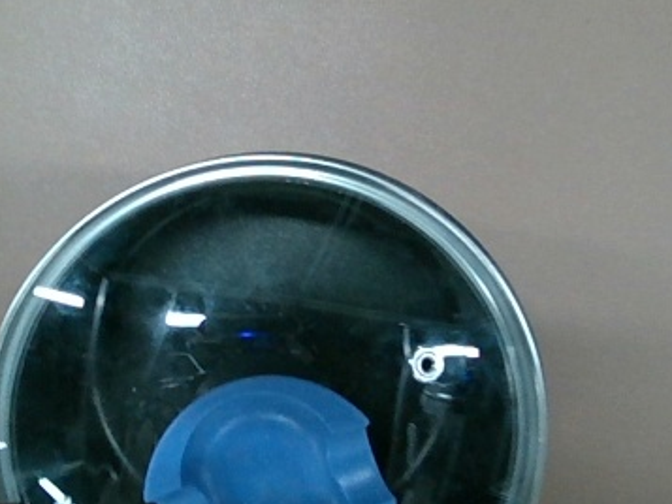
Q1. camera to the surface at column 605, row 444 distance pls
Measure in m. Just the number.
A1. 0.325

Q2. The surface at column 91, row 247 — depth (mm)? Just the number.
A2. 216

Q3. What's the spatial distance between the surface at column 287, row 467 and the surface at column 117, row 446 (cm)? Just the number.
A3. 7.9

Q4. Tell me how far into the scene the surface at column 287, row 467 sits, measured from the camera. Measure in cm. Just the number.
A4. 18.5

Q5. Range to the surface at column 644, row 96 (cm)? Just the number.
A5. 31.2

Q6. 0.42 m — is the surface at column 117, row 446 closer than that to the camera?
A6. Yep.

